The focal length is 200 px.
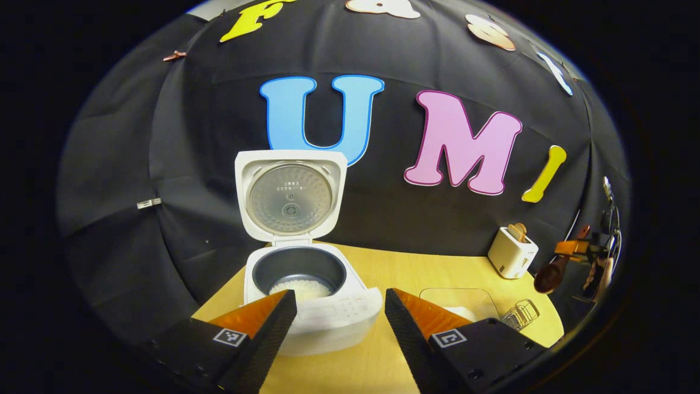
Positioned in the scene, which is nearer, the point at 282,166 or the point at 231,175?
the point at 282,166

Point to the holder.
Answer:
(511, 251)

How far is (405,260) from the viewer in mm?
665

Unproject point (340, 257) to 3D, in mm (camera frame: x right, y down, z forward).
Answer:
(-21, 162, 436)

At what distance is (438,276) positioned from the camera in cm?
57.2

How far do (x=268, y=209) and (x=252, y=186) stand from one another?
7.5 cm

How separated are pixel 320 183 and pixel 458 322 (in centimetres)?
39.3

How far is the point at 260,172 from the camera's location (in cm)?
36.0

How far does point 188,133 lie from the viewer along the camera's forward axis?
1.554 ft

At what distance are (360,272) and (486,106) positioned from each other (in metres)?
0.700

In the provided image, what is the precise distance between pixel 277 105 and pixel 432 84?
1.375 ft

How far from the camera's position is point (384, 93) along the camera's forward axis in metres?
0.418

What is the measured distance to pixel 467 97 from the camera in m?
0.383

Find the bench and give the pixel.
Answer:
(379, 359)

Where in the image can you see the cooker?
[312, 298]

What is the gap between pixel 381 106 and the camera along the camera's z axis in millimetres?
435

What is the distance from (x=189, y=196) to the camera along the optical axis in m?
0.541

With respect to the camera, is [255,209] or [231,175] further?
[231,175]

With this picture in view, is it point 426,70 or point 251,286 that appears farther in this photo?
point 426,70

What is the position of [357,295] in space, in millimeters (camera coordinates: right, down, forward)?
(13, 172, 261)
